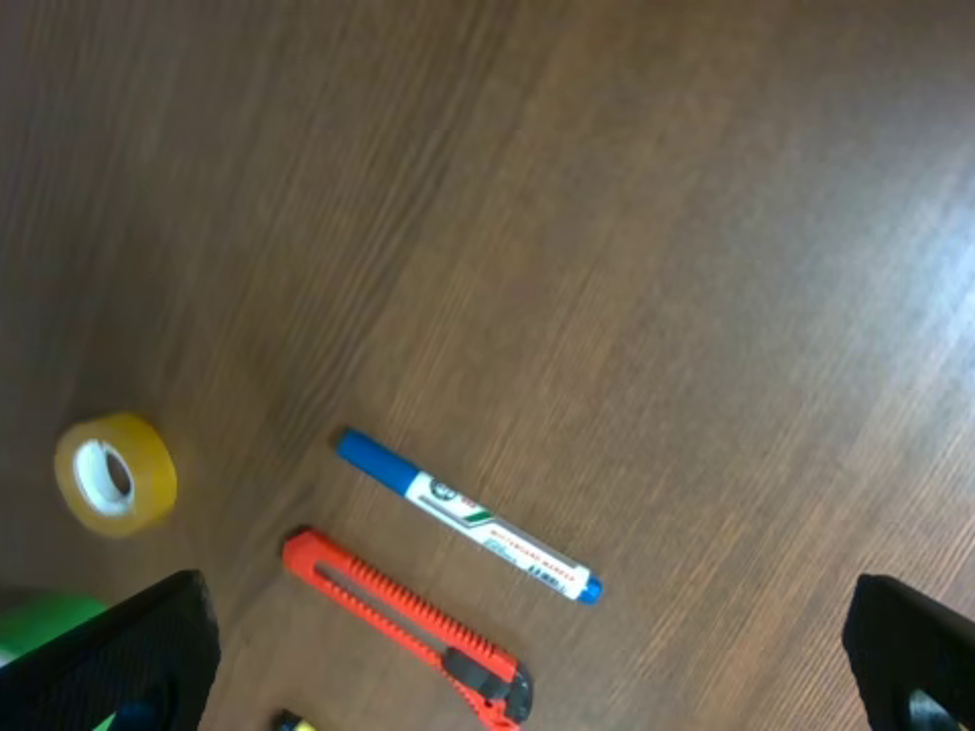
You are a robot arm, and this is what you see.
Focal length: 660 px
<question>If this photo were flipped vertically, which side would the green tape roll @ (25, 628) be on, left or right?</question>
<answer>left</answer>
<question>If you were moving the green tape roll @ (25, 628) instead, would you move it left or right, as the camera sees it, to put it dead centre?</question>
<answer>right</answer>
<question>Which direction in the picture, right or left, would the yellow tape roll @ (116, 474) travel if it were pushed directly away from the gripper?</question>
<answer>left</answer>
